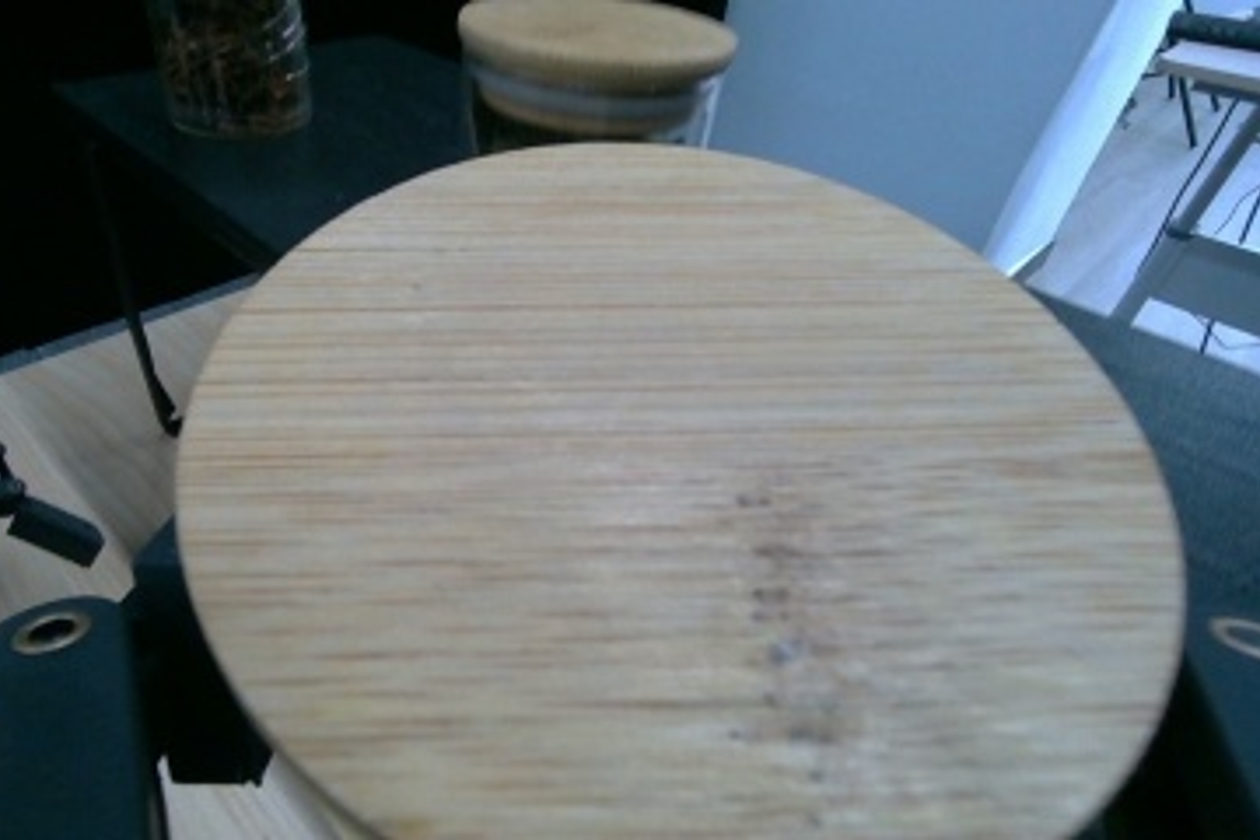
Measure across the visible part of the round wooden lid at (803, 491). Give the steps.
Real size ≈ 8.9 cm
Edges: (176, 491), (1163, 491)
Size in the image = 1163 − 176 = 987 px
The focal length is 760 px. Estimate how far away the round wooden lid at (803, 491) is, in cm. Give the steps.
Distance from the camera = focal length × real size ÷ size in the image = 760 × 8.9 ÷ 987 = 6.9 cm
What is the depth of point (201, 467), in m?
0.068
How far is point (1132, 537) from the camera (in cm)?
6.6
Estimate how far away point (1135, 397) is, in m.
0.224
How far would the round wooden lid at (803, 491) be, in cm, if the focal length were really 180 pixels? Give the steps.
Distance from the camera = focal length × real size ÷ size in the image = 180 × 8.9 ÷ 987 = 1.6 cm
